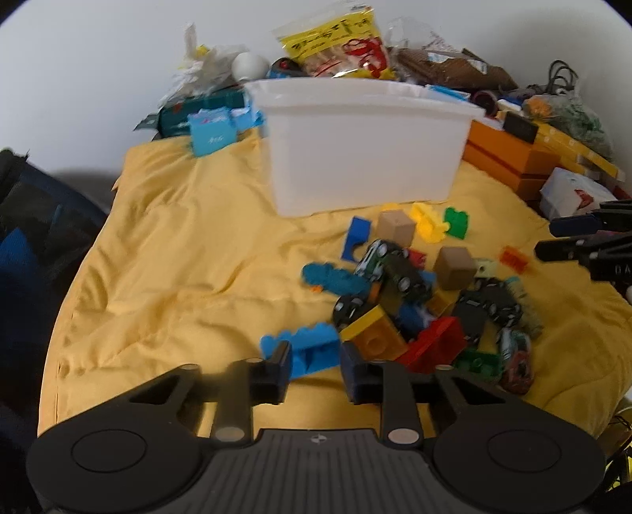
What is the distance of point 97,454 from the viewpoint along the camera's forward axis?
43 millimetres

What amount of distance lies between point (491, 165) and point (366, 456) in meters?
0.52

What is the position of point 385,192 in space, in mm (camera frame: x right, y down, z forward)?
(79, -99, 316)

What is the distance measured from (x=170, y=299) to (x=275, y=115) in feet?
0.58

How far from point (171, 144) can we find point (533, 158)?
609 mm

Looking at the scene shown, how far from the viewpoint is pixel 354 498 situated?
1.67 inches

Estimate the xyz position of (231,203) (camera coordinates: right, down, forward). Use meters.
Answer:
(-0.095, -0.087, 0.316)

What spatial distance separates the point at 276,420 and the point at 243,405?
94 mm

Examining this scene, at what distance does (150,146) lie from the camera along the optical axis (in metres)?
0.42

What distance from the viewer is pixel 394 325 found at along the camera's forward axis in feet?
0.65

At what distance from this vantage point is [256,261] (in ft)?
0.81

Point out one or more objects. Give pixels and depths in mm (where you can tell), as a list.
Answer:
- light blue brick (316,344)
- empty white plastic bin (363,150): 268 mm
- yellow cloth (189,253): 260 mm

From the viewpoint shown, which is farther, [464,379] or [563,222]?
[563,222]

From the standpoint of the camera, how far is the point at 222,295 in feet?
0.74

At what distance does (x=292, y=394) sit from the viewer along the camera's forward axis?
0.17 metres

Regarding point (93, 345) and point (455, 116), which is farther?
point (455, 116)

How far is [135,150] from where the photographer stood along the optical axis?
419mm

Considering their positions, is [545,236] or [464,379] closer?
[464,379]
